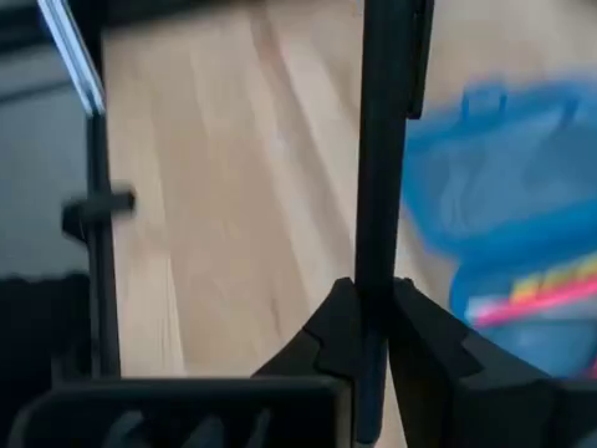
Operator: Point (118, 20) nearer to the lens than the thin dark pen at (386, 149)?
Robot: no
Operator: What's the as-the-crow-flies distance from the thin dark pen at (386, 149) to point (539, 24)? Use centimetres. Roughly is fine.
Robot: 43
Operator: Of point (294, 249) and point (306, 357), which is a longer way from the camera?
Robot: point (294, 249)
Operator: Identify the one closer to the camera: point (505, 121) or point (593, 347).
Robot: point (593, 347)
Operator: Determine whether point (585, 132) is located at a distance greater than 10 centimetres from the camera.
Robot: yes
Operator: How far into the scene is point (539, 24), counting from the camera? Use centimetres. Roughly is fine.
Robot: 40
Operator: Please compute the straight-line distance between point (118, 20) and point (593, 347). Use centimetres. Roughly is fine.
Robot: 54
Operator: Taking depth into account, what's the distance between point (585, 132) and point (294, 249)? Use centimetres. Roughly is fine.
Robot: 27
